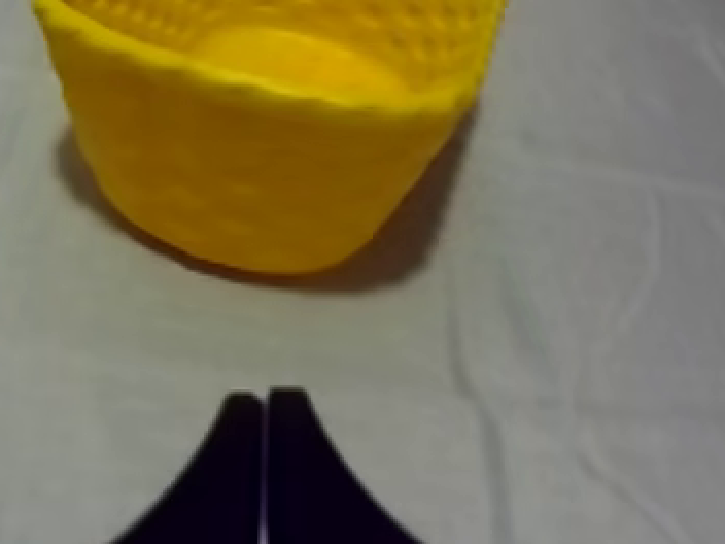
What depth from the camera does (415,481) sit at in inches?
11.50

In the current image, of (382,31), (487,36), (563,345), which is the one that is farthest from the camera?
(382,31)

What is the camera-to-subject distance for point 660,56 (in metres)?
0.564

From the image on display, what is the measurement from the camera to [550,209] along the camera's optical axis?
41.4cm

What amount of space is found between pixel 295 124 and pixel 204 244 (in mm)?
86

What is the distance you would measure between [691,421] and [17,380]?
11.22 inches

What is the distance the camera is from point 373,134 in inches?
10.74

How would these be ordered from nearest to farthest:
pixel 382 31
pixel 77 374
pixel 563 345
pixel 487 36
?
pixel 77 374 < pixel 487 36 < pixel 563 345 < pixel 382 31

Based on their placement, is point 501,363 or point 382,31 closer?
point 501,363

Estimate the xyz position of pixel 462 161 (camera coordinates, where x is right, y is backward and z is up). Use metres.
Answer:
(0.054, -0.426, 0.059)

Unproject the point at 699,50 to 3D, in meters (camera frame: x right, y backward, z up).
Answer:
(0.274, -0.588, 0.174)

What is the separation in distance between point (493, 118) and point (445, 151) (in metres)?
0.049

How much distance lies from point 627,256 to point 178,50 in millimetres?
266

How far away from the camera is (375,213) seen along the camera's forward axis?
1.051ft

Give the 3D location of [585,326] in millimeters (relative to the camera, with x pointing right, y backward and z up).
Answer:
(104, -362, -26)

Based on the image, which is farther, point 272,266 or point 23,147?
point 23,147

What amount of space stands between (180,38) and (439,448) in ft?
0.864

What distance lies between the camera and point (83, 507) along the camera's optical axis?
0.256m

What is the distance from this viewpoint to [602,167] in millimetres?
449

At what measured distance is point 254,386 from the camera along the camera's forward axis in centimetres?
30.6

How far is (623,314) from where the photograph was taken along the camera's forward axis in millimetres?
372

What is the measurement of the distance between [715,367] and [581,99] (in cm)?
20.9

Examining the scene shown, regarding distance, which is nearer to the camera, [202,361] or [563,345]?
[202,361]
